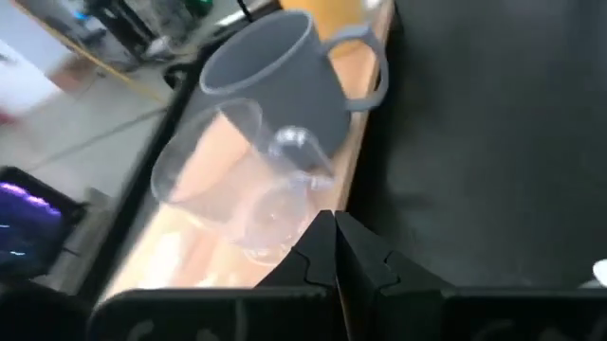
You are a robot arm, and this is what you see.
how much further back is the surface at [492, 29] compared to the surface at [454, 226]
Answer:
4.7 inches
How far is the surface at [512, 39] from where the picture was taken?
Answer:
11.5 inches
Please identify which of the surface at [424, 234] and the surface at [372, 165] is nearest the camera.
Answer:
the surface at [424, 234]
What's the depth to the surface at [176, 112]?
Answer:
22.1 inches
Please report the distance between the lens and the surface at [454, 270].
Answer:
7.1 inches
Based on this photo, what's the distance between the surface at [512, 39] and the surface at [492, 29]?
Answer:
1.2 inches
